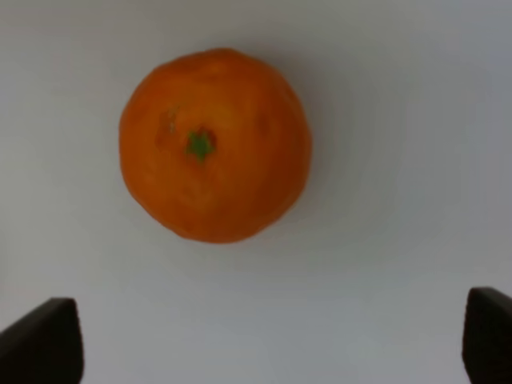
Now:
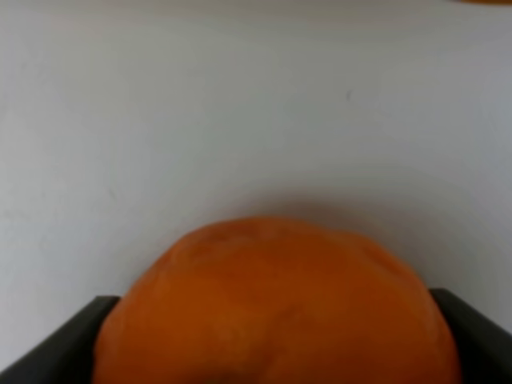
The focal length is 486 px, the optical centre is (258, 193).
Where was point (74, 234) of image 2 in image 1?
[89, 101]
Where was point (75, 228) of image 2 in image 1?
[89, 97]
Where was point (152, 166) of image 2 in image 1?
[129, 53]
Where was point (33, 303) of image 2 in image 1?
[70, 147]
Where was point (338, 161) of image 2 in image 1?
[241, 34]
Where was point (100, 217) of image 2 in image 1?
[103, 88]
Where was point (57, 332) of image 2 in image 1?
on the gripper
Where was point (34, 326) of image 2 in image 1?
[72, 161]
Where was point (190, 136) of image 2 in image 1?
[150, 31]
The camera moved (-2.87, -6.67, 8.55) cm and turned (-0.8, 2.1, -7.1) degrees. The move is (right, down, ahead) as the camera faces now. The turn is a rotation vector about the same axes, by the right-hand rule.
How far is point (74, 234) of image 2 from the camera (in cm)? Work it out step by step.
Same point in image 1: (89, 101)
Lens distortion: small
Corrected for the turn = (89, 101) rotated by (0.8, -2.1, 7.1) degrees = (82, 71)
Parallax in y = 71 - 234 = -163 px
Pixels from centre = 71 - 193 = -122 px
Depth = (focal length × move down - pixels from centre × move ahead) / parallax = (486 × (-6.67) - (-122) × 8.55) / (-163) = (-3241.62 - (-1043.1)) / (-163) = -2198.52 / (-163) = 13.5 cm
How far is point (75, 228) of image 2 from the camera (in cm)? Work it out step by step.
Same point in image 1: (89, 97)
Lens distortion: small
Corrected for the turn = (89, 97) rotated by (0.8, -2.1, 7.1) degrees = (82, 67)
Parallax in y = 67 - 228 = -161 px
Pixels from centre = 67 - 193 = -126 px
Depth = (focal length × move down - pixels from centre × move ahead) / parallax = (486 × (-6.67) - (-126) × 8.55) / (-161) = (-3241.62 - (-1077.3)) / (-161) = -2164.32 / (-161) = 13.4 cm
